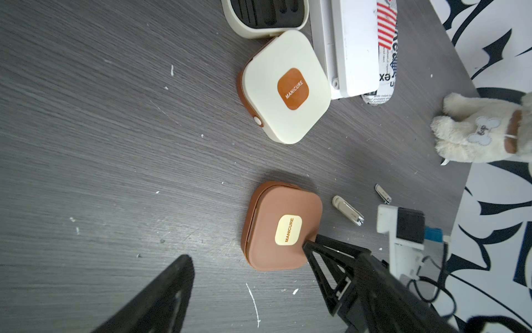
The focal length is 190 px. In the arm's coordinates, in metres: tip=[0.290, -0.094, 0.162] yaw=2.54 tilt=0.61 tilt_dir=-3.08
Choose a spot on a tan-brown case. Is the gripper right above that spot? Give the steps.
Tan-brown case: at (279, 200)
Going straight down, the gripper lands at: (211, 193)
Error right in the image ≈ 0.083 m
Error up in the image ≈ -0.015 m
Image right, in the arm's axes = (cos(yaw), sin(yaw)) = (cos(2.54), sin(2.54)) = (-0.824, 0.566)
Image up, in the arm's axes = (-sin(yaw), cos(yaw)) = (-0.566, -0.824)
Move = error right × image right + error up × image up = 0.083 × (-0.824, 0.566) + (-0.015) × (-0.566, -0.824) = (-0.060, 0.059) m
New position = tip + move = (0.290, -0.094) + (-0.060, 0.059) = (0.230, -0.035) m
Length of the move = √((-0.060)² + 0.059²) = 0.084 m
Lined up (within 0.02 m)? 0.084 ≥ 0.02, so no
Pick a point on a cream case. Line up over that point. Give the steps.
Cream case: at (283, 89)
Going straight down, the gripper lands at: (211, 193)
Error right in the image ≈ 0.080 m
Error up in the image ≈ 0.115 m
Image right, in the arm's axes = (cos(yaw), sin(yaw)) = (cos(2.54), sin(2.54)) = (-0.824, 0.566)
Image up, in the arm's axes = (-sin(yaw), cos(yaw)) = (-0.566, -0.824)
Move = error right × image right + error up × image up = 0.080 × (-0.824, 0.566) + 0.115 × (-0.566, -0.824) = (-0.131, -0.049) m
New position = tip + move = (0.290, -0.094) + (-0.131, -0.049) = (0.159, -0.143) m
Length of the move = √((-0.131)² + (-0.049)²) = 0.140 m
Already lined up (within 0.02 m)? 0.140 ≥ 0.02, so no
